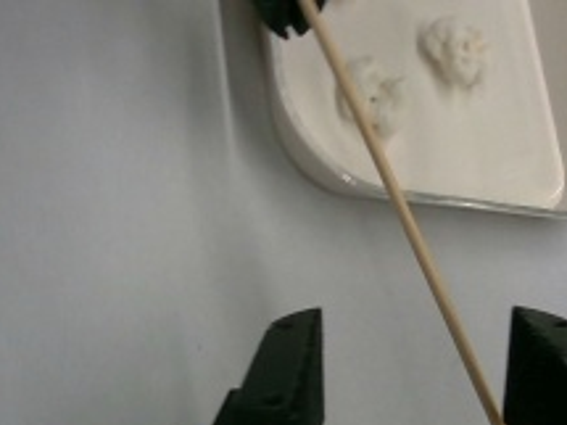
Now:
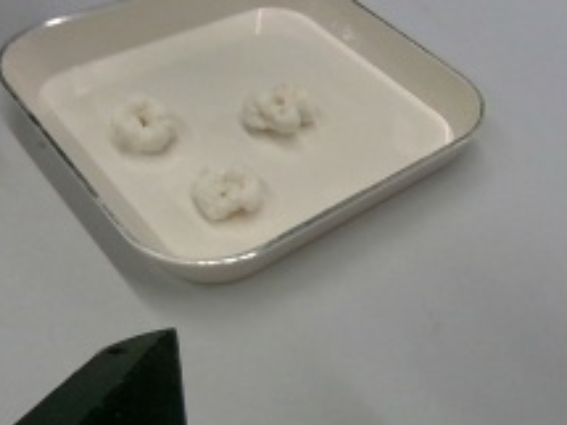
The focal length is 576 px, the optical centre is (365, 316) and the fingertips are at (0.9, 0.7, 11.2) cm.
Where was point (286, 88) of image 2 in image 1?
[478, 37]
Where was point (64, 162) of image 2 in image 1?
out of view
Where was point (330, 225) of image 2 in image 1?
[434, 205]
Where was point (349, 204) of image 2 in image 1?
[462, 203]
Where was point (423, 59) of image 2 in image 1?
out of view
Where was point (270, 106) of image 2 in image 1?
[458, 46]
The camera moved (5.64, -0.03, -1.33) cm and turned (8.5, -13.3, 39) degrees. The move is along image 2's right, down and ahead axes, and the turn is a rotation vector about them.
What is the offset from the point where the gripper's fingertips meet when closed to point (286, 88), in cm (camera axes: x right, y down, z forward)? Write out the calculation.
Same point in image 1: (478, 37)
Lens distortion: small
With the camera's turn undone = (478, 37) rotated by (-8.5, 13.3, -39) degrees = (429, 72)
Disparity in x = 429 - 286 = 143 px
Pixels from centre = 429 - 365 = 64 px
Depth = (focal length * move right - pixels from centre * move ahead) / disparity = (576 * 5.64 - 64 * (-1.33)) / 143 = (3248.64 - (-85.12)) / 143 = 3333.76 / 143 = 23.3 cm
Right of the camera = (x - centre x) * depth / focal length = (286 - 365) * 23.3 / 576 = -3.2 cm
Down from the camera = (y - centre y) * depth / focal length = (88 - 316) * 23.3 / 576 = -9.2 cm
From the fingertips = (right, down, depth) - fingertips = (-3.2, -9.2, 23.3) - (0.9, 0.7, 11.2) = (-4.1, -9.9, 12.1) cm
If I closed now, would that point be between the fingertips? no
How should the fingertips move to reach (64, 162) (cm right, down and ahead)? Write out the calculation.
Same point in image 1: out of view, so can't triangulate
Depth ~ 18.6 cm
Right of the camera = (x - centre x) * depth / focal length = (64 - 365) * 18.6 / 576 = -9.7 cm
Down from the camera = (y - centre y) * depth / focal length = (162 - 316) * 18.6 / 576 = -5.0 cm
From the fingertips = (right, down, depth) - fingertips = (-9.7, -5.0, 18.6) - (0.9, 0.7, 11.2) = (-10.6, -5.7, 7.4) cm
If I closed now, would that point be between the fingertips? no
